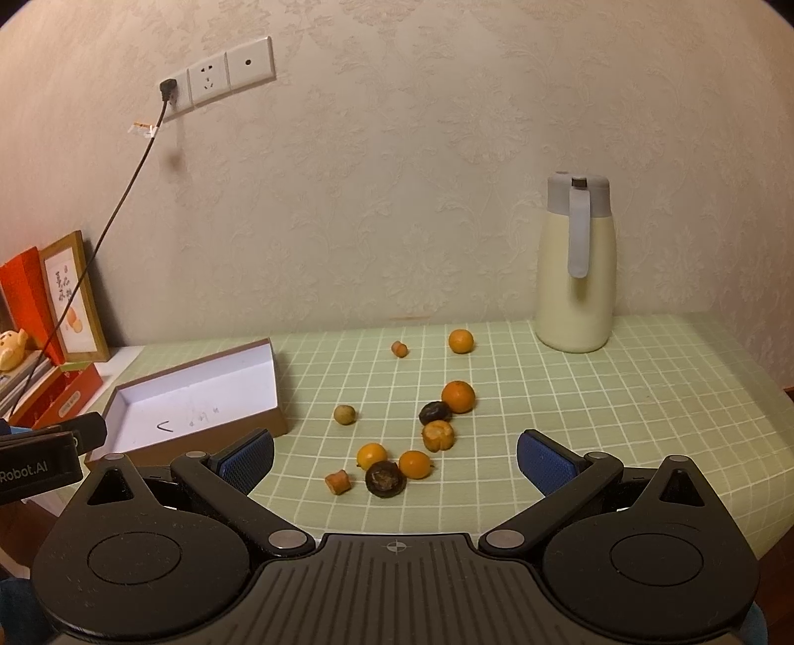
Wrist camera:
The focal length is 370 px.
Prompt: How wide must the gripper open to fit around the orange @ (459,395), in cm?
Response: ~4.5 cm

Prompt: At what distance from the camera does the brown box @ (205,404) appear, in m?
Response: ~0.543 m

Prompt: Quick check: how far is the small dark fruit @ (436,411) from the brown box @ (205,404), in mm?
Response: ~376 mm

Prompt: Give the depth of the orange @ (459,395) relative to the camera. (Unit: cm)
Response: ~45.3 cm

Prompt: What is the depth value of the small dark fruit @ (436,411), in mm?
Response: ~438 mm

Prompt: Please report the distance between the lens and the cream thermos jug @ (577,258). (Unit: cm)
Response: ~42.6 cm

